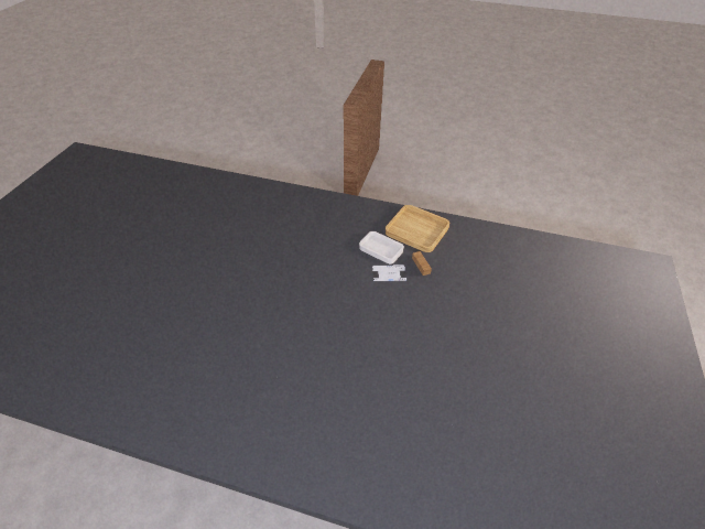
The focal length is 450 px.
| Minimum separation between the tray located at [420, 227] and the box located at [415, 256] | 2 cm |
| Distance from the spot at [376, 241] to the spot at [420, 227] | 14 cm |
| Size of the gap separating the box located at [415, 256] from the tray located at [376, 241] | 3 cm |
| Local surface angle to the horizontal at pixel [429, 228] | 0 deg |
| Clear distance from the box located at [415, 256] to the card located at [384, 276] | 3 cm |
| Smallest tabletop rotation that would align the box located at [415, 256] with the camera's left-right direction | 70 deg |
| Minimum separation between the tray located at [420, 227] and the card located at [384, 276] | 8 cm |
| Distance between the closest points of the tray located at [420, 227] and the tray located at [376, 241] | 2 cm |
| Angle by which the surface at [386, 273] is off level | 0 deg |
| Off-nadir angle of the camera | 43 deg |
